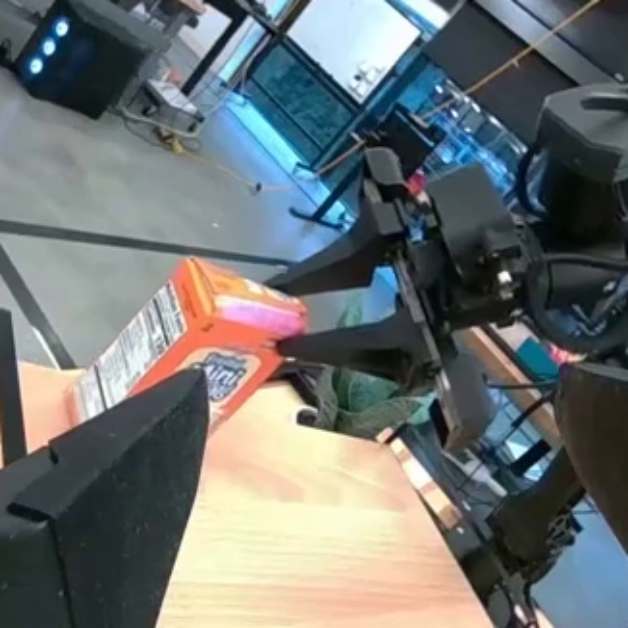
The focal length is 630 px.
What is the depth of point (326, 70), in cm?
463.3
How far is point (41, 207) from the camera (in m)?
2.514
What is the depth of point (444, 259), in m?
0.347
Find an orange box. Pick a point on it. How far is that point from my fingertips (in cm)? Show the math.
Where the fingertips would meet: at (381, 396), depth ≈ 11.0 cm
Orange box: at (212, 320), depth ≈ 30.5 cm
Forward = object depth - fingertip depth = 30.5 - 11.0 = 19.5 cm
Right of the fingertips ≈ -6.4 cm
Down from the fingertips ≈ -0.3 cm
Distance = √(forward² + right² + down²) = √(19.5² + (-6.4)² + (-0.3)²) = 20.5 cm
